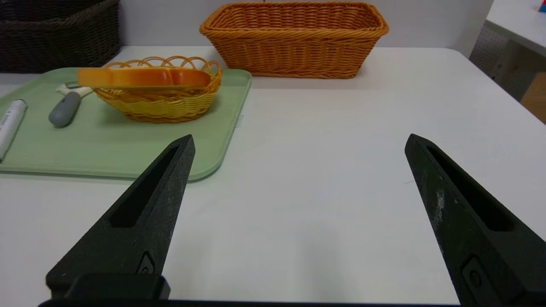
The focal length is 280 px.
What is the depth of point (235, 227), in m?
0.247
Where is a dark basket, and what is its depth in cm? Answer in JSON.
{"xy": [59, 33], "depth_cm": 45.7}
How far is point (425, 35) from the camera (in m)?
0.564
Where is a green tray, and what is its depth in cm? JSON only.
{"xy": [108, 145], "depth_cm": 34.1}
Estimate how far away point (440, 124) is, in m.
0.362
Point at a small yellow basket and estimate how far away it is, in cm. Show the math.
Location: (173, 103)
Edge pixels: (94, 91), (219, 87)
Apparent size = √((219 − 94)² + (91 − 87)²) = 125 px
Actual size ≈ 15.1 cm
Distance = focal length × actual size / apparent size = 280 × 15.1 / 125 = 33.8 cm
